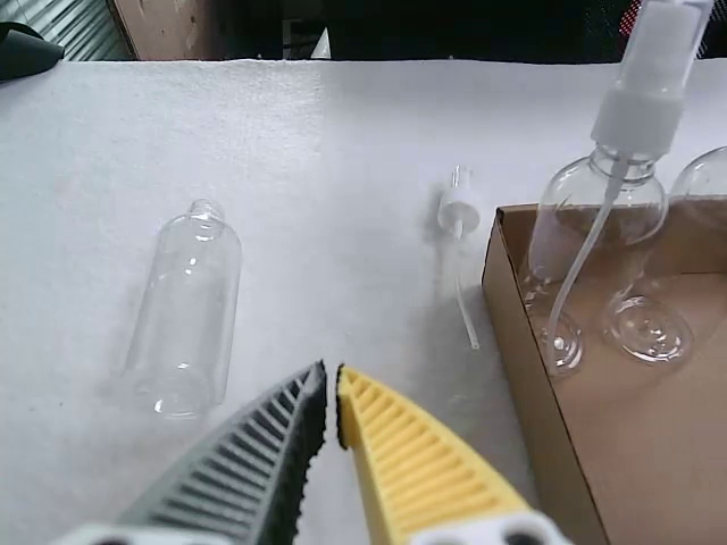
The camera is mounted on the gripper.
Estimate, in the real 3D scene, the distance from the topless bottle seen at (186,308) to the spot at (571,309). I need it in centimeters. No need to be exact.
~19 centimeters
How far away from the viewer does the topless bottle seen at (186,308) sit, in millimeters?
It's 259 millimeters away.
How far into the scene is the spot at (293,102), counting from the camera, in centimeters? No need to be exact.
Somewhere near 39 centimeters.
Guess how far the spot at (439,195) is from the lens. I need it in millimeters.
Estimated at 316 millimeters.
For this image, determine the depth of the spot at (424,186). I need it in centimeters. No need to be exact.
32 centimeters or so.
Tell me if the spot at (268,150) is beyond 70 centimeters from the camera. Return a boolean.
False
